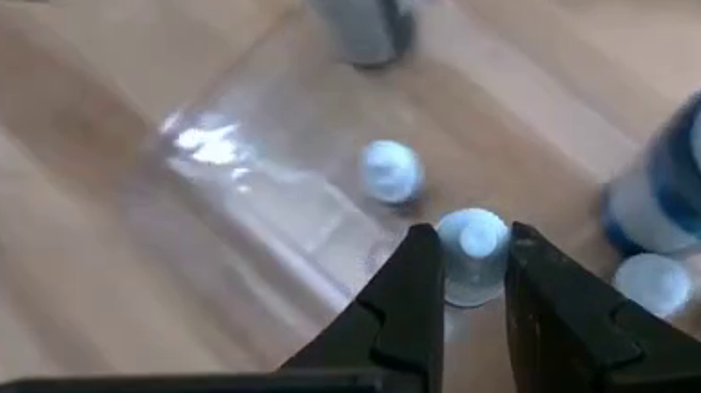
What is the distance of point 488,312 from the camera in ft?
0.66

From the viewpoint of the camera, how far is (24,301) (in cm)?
23.5

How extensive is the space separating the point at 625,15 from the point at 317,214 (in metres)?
0.14

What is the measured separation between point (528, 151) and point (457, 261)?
121mm

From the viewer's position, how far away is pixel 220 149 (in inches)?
9.15

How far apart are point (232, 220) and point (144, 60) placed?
0.258 ft

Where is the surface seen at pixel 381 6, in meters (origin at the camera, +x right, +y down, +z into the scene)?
(0.010, -0.060, 0.182)

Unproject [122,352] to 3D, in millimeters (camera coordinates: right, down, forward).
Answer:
(-80, 55, 224)

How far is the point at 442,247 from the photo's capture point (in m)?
0.10

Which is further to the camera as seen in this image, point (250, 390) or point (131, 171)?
point (131, 171)

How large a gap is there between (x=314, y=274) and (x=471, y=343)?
0.06 metres

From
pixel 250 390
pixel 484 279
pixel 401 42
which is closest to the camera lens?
pixel 250 390

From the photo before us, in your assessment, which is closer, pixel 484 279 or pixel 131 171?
pixel 484 279

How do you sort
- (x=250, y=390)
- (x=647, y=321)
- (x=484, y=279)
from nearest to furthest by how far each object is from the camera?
1. (x=250, y=390)
2. (x=647, y=321)
3. (x=484, y=279)

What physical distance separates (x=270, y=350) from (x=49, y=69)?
0.488 ft

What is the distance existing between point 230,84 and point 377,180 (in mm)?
81

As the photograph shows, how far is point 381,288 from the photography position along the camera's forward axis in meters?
0.08

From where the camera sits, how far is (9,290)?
237mm

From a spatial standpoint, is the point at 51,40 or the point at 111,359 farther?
the point at 51,40

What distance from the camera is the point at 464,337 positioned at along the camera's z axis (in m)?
0.20

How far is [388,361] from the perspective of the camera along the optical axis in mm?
62

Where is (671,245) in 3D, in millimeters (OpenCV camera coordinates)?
(88, 14, 154)

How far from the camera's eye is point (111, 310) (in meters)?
0.23
